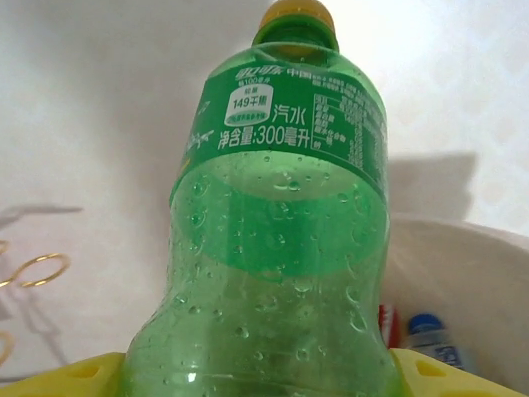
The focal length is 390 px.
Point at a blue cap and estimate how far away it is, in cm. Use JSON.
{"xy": [424, 321], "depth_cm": 36.5}
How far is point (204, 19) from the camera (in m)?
0.352
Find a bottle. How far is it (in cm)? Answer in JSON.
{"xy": [260, 360], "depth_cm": 7.3}
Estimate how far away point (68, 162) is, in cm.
43.8
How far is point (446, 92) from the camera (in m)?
0.375
